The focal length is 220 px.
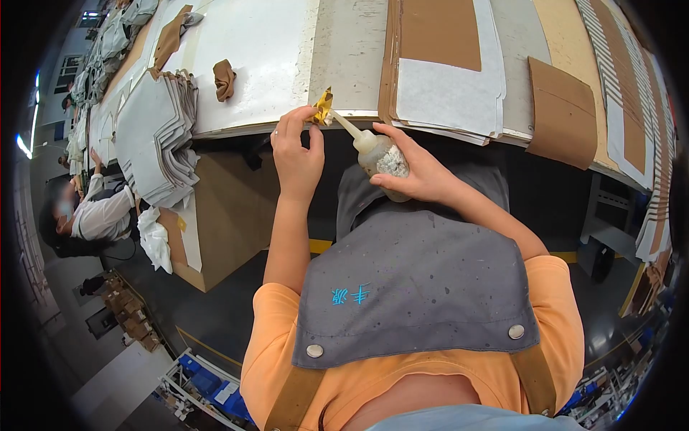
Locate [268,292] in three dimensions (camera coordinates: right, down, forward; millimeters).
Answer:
(-109, 112, 267)

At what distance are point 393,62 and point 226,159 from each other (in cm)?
69.5

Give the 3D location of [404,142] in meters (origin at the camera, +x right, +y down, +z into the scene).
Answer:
(0.073, -0.088, 0.278)

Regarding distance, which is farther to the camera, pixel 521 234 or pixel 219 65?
pixel 219 65

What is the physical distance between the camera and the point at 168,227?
1.845 feet

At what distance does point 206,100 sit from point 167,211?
15.74 inches

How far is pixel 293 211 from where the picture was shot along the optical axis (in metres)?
0.298

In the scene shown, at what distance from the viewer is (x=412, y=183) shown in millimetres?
274

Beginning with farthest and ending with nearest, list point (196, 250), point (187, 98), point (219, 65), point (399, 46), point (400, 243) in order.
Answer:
point (196, 250) > point (187, 98) > point (219, 65) > point (399, 46) > point (400, 243)

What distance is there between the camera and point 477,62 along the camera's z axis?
25.6 centimetres

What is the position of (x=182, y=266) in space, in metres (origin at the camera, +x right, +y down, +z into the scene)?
(-0.591, 0.204, 0.593)

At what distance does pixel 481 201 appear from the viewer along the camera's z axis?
0.870 feet

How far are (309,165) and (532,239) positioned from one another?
1.150ft

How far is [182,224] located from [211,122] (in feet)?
1.121

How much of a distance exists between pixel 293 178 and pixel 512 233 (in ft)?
1.041

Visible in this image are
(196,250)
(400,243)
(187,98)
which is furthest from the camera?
(196,250)

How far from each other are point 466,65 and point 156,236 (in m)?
0.938

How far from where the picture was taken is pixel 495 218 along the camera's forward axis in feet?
0.858

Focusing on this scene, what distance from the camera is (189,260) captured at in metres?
0.568

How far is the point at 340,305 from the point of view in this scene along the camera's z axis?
20.0 cm

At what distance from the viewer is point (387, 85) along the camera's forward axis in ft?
1.011

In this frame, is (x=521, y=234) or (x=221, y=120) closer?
(x=521, y=234)

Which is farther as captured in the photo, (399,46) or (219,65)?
(219,65)
